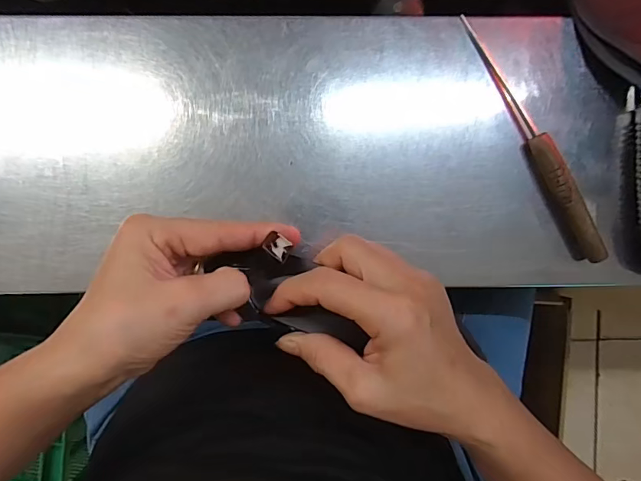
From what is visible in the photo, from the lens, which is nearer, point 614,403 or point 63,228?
point 63,228

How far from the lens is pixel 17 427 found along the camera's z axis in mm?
205

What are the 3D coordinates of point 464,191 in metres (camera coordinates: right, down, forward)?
(0.106, -0.036, 0.321)

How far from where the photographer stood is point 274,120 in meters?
0.311

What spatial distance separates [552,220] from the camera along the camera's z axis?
1.075ft

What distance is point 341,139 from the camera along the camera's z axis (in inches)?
12.40

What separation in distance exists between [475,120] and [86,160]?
282mm

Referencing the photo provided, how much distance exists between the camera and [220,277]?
0.227m

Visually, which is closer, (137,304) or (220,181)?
(137,304)

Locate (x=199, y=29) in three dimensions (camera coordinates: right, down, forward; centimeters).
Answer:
(-8.7, -15.1, 30.9)

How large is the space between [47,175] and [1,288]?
90mm

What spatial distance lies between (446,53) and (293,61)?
111 millimetres

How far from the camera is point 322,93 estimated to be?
1.028ft

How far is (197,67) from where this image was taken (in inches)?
12.11

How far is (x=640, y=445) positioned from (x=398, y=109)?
1.488 metres

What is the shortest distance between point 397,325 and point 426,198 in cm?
13.2

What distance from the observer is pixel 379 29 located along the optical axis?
0.316 metres

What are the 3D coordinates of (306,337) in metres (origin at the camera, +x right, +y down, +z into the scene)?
(-0.008, 0.057, 0.253)

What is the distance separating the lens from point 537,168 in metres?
0.317

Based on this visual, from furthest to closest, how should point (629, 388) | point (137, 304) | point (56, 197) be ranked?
1. point (629, 388)
2. point (56, 197)
3. point (137, 304)

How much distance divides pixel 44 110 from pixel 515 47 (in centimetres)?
34.3

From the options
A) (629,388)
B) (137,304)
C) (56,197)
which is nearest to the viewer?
(137,304)

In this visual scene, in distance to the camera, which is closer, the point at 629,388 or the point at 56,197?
the point at 56,197
